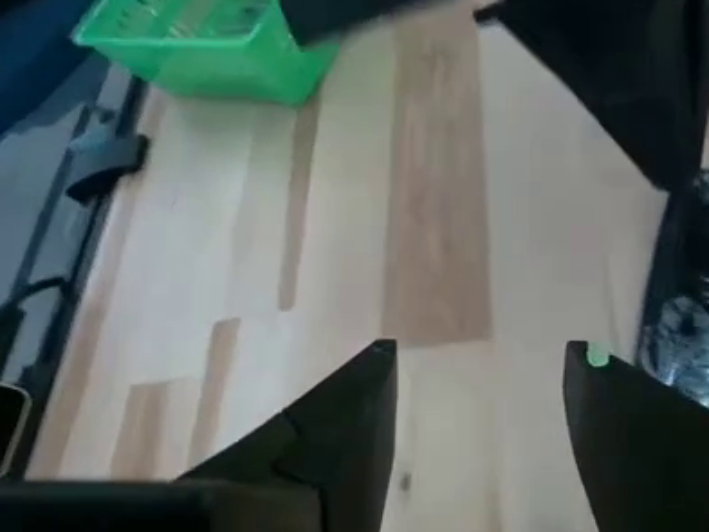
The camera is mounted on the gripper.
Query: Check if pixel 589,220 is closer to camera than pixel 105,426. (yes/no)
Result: yes
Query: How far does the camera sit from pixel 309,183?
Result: about 297 mm
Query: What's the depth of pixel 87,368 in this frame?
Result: about 312 mm
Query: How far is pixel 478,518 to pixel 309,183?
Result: about 177 mm
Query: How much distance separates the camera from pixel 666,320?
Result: about 183 mm
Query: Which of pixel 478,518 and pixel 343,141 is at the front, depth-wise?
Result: pixel 478,518
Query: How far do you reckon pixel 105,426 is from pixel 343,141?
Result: about 176 mm
